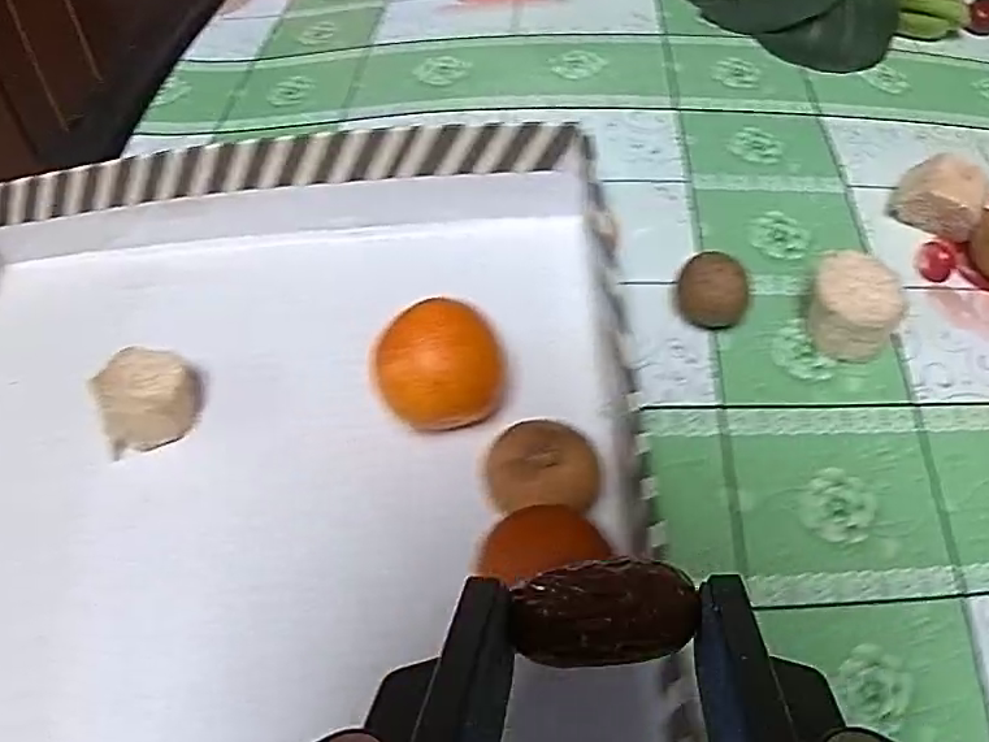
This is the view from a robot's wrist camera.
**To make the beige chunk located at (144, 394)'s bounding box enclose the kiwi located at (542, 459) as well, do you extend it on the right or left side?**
right

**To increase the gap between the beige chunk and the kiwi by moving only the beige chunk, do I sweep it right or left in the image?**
left

